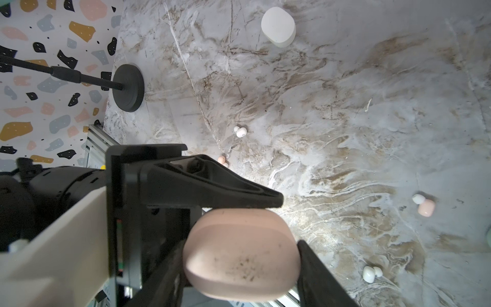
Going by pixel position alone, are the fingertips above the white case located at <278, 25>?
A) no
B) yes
A
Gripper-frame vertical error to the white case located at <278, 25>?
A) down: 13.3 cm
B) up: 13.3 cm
B
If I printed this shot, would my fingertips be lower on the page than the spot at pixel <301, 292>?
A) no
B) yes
A
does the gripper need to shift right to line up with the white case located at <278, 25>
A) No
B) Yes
B
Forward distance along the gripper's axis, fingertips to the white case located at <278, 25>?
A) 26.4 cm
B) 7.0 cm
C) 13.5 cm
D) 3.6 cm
A
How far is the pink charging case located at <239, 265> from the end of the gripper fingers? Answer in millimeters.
14 mm.
